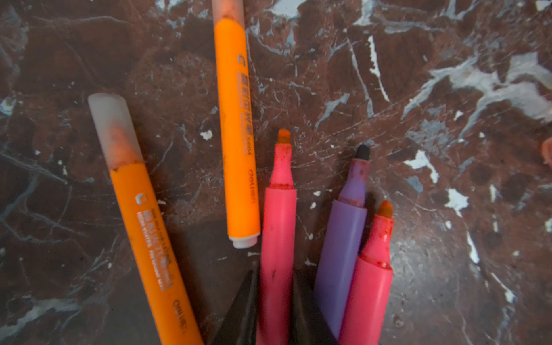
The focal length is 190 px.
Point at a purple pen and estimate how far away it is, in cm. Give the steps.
Pixel: (348, 216)
Edges: (325, 236), (359, 244)
Apparent span = sqrt((359 - 325)^2 + (244 - 236)^2) = 35 px
True span ≈ 1.4 cm
Distance = focal length * true span / apparent span = 190 * 1.4 / 35 = 7.6 cm
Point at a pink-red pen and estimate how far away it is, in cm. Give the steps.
Pixel: (280, 194)
Edges: (262, 236), (294, 238)
Apparent span = sqrt((294 - 262)^2 + (238 - 236)^2) = 32 px
True span ≈ 1.4 cm
Distance = focal length * true span / apparent span = 190 * 1.4 / 32 = 8.3 cm
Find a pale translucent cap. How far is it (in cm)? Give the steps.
Pixel: (108, 105)
Edges: (104, 93), (125, 165)
Apparent span = sqrt((125 - 104)^2 + (165 - 93)^2) = 75 px
True span ≈ 3.5 cm
Distance = focal length * true span / apparent span = 190 * 3.5 / 75 = 8.9 cm
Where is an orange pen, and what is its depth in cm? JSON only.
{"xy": [152, 249], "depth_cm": 9.1}
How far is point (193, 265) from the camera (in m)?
0.103
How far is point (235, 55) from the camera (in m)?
0.090
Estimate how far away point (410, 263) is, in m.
0.093
